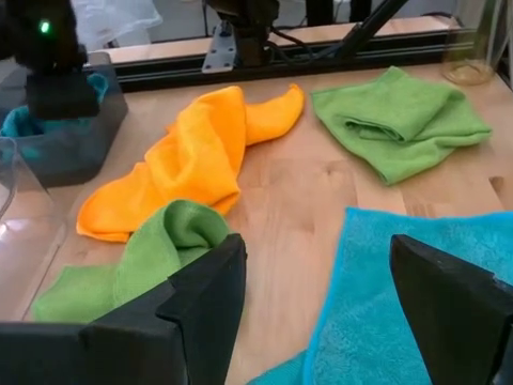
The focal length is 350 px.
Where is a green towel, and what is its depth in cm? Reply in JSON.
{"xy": [401, 119], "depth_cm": 40.3}
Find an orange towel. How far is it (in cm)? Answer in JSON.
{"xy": [189, 170], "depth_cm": 33.1}
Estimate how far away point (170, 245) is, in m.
0.273
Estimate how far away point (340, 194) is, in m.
0.374
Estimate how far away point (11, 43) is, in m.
0.314
